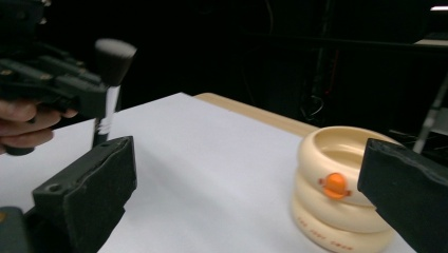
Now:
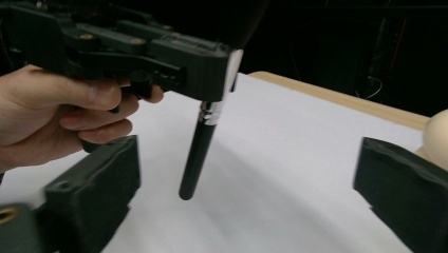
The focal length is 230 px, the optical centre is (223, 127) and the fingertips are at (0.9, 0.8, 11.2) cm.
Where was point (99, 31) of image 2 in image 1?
[19, 66]
